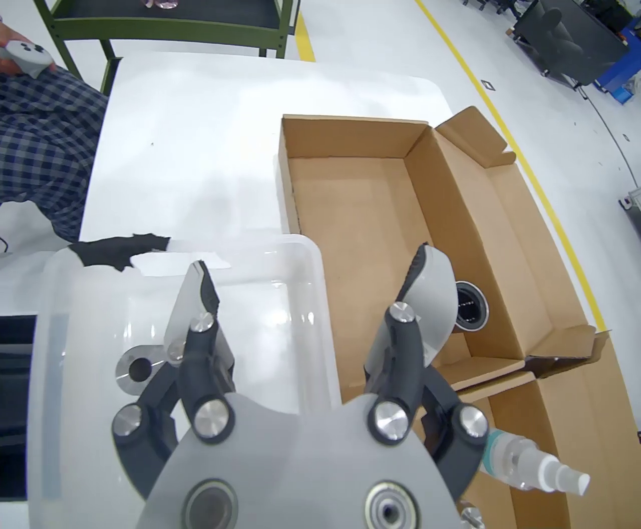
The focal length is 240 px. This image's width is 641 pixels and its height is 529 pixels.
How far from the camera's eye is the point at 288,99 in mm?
385

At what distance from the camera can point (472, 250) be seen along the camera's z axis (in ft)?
0.93

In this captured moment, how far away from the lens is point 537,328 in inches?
11.20

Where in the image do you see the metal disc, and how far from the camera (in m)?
(122, 371), 0.183 m

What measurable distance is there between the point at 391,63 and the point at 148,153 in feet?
6.32

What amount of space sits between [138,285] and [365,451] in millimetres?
271

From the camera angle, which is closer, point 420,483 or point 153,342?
point 420,483

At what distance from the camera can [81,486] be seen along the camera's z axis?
185 millimetres

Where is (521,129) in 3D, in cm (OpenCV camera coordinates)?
(165.4, -99.2, 172.4)

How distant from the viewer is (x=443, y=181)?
0.32 m

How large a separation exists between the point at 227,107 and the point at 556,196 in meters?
2.19

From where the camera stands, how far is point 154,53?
0.37 m

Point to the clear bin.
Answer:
[324,321]

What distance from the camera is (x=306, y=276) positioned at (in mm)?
218

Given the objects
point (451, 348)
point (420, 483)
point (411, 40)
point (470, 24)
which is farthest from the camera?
point (470, 24)

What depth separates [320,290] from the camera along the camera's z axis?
0.619ft

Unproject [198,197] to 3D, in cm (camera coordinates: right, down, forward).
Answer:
(-14.2, -7.4, 30.1)

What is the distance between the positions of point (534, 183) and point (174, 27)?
6.850ft

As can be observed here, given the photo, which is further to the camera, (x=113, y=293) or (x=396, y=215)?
(x=396, y=215)
